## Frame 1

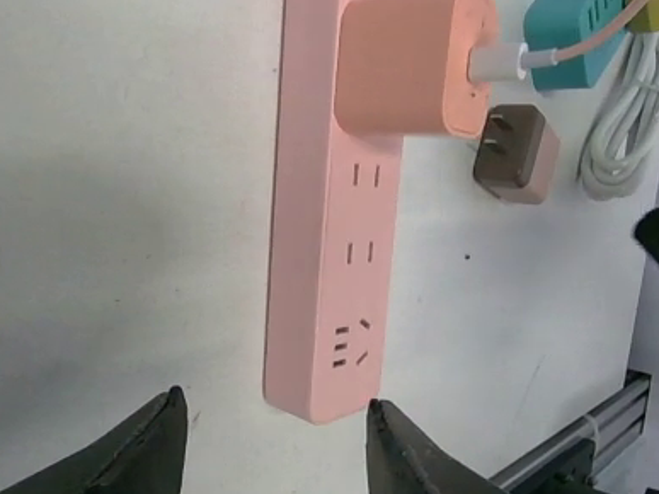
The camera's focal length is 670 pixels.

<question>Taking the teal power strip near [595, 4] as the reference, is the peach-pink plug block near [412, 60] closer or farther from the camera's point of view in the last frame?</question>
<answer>closer</answer>
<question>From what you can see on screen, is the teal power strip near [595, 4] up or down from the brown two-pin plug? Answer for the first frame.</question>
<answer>up</answer>
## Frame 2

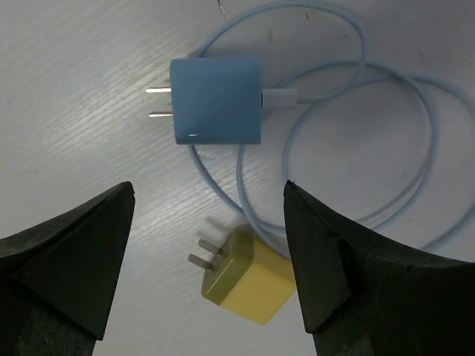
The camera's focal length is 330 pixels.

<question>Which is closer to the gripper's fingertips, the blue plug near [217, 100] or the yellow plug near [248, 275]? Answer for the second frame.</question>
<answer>the blue plug</answer>
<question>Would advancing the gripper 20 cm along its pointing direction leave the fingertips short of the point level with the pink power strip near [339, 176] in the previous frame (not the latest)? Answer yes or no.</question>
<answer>no</answer>
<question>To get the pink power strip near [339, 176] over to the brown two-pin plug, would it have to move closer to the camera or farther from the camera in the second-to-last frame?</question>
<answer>farther</answer>
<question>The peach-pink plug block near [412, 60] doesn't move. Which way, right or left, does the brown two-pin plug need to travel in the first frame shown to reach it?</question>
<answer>left</answer>
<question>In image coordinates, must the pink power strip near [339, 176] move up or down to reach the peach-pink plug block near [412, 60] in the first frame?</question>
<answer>up</answer>
